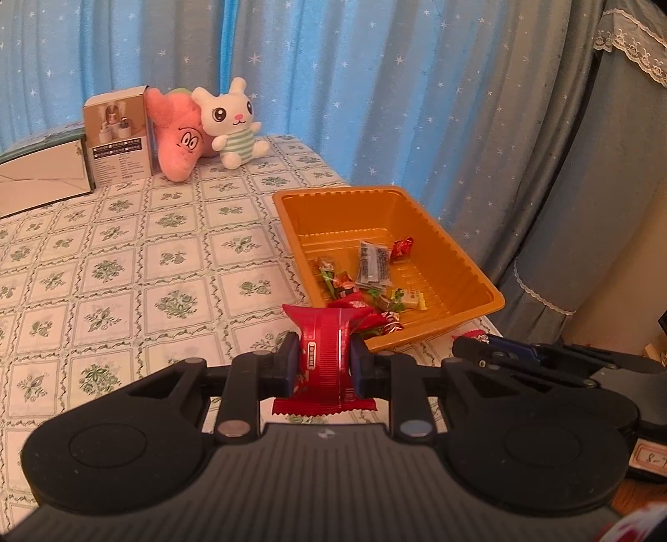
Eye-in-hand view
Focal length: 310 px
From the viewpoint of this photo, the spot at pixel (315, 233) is 47.6 centimetres away.
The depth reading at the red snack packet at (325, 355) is 13.0 centimetres.
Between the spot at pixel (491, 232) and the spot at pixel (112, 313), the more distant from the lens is the spot at pixel (491, 232).
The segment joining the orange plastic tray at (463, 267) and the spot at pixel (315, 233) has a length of 22.4 centimetres.
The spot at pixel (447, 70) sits 79.0 centimetres from the camera.
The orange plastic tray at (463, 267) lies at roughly 36.8 centimetres from the camera.
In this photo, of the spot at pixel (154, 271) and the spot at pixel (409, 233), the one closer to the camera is the spot at pixel (154, 271).
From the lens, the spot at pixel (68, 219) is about 43.2 centimetres away.
